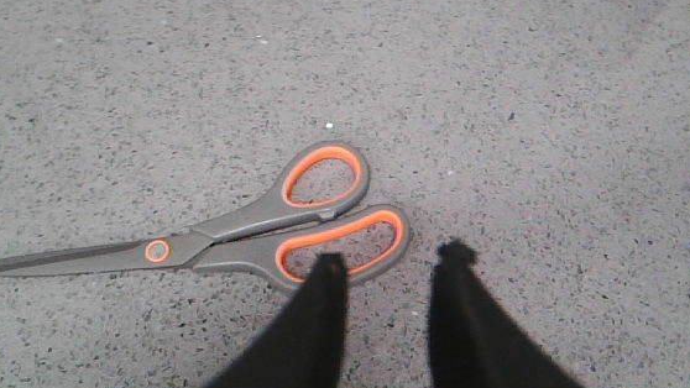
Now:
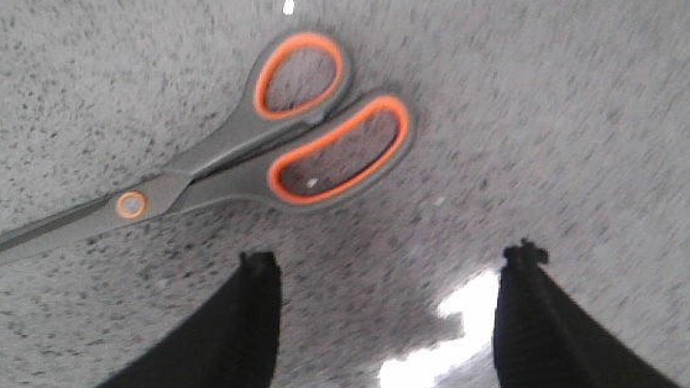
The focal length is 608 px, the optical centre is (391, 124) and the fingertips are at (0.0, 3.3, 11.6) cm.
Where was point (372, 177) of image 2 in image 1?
[362, 274]
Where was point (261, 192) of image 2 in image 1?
[266, 265]
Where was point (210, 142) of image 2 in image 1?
[237, 215]
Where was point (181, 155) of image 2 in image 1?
[210, 220]
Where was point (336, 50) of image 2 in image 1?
[359, 164]
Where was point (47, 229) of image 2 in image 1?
[82, 255]
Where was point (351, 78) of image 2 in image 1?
[365, 189]
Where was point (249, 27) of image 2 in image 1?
[294, 134]
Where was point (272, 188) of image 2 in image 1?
[277, 264]
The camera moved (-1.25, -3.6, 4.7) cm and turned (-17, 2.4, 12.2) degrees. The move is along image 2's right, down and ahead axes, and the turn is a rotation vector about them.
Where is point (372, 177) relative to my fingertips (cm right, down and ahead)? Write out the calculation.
Match in image 1: (362, 274)
Lens distortion: small
Without the rotation = (362, 274) rotated by (17, -2.4, -12.2) degrees = (350, 97)
Shift in y = 97 - 177 = -80 px
Pixels from centre = 97 - 124 = -27 px
Depth = (focal length · move down - pixels from centre · move ahead) / shift = (608 · (-3.6) - (-27) · 4.7) / (-80) = (-2188.8 - (-126.9)) / (-80) = -2061.9 / (-80) = 25.8 cm
Right of the camera = (x - centre x) · depth / focal length = (372 - 391) · 25.8 / 608 = -0.8 cm
Down from the camera = (y - centre y) · depth / focal length = (177 - 124) · 25.8 / 608 = 2.2 cm
Offset = (right, down, depth) - fingertips = (-0.8, 2.2, 25.8) - (0.0, 3.3, 11.6) = (-0.8, -1.1, 14.2) cm
Between the fingers? no
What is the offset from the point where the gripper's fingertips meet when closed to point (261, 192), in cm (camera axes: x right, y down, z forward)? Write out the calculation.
Match in image 1: (266, 265)
Lens distortion: small
Without the rotation = (266, 265) rotated by (17, -2.4, -12.2) degrees = (256, 109)
Shift in y = 109 - 192 = -83 px
Pixels from centre = 109 - 124 = -15 px
Depth = (focal length · move down - pixels from centre · move ahead) / shift = (608 · (-3.6) - (-15) · 4.7) / (-83) = (-2188.8 - (-70.5)) / (-83) = -2118.3 / (-83) = 25.5 cm
Right of the camera = (x - centre x) · depth / focal length = (261 - 391) · 25.5 / 608 = -5.5 cm
Down from the camera = (y - centre y) · depth / focal length = (192 - 124) · 25.5 / 608 = 2.9 cm
Offset = (right, down, depth) - fingertips = (-5.5, 2.9, 25.5) - (0.0, 3.3, 11.6) = (-5.5, -0.4, 13.9) cm
Between the fingers? no
